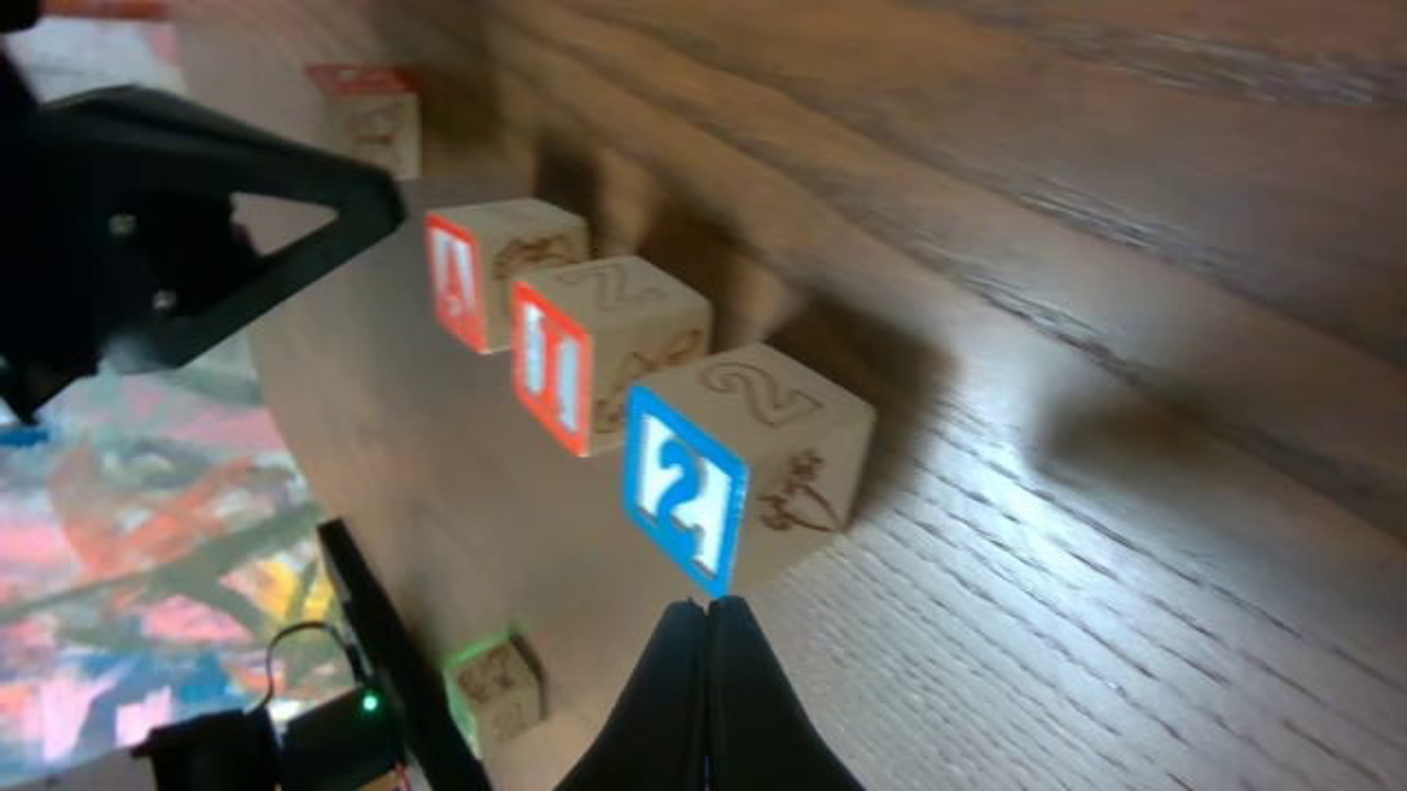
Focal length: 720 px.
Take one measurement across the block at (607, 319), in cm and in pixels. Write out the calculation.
True size ≈ 4.0 cm
Opposite edges: (526, 406), (656, 269)
Size in the image = √((656 − 526)² + (406 − 269)²) = 189 px
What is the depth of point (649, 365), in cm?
14.0
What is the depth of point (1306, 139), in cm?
6.7
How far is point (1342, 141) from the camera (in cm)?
6.6
